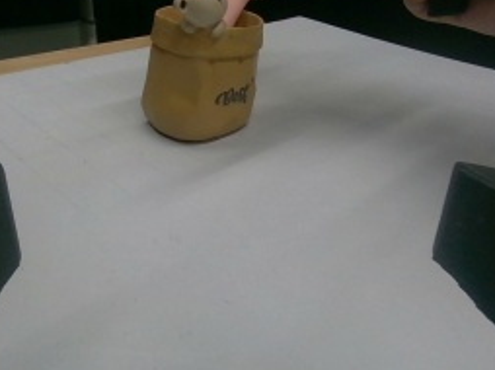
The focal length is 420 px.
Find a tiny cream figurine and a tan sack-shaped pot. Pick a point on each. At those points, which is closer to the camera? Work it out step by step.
Tiny cream figurine: at (203, 2), depth: about 24.3 cm
Tan sack-shaped pot: at (199, 82), depth: about 27.6 cm
Compare the depths: 24.3 < 27.6
Closer to the camera: tiny cream figurine
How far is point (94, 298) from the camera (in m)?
0.182
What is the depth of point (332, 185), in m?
0.272
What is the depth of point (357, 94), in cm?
41.3
